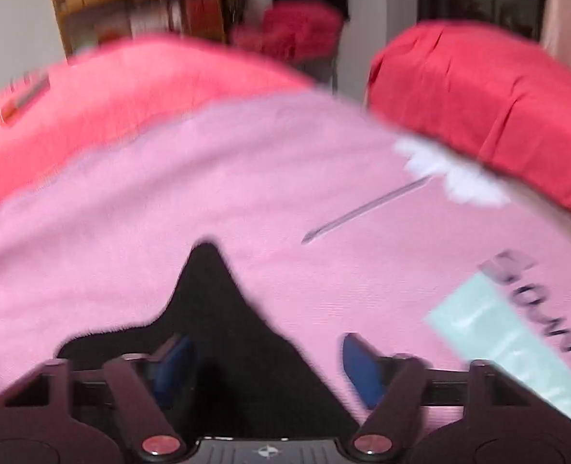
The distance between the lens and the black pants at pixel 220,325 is 166 millimeters.
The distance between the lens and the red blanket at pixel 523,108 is 502 millimeters.
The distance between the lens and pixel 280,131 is 323 millimeters.
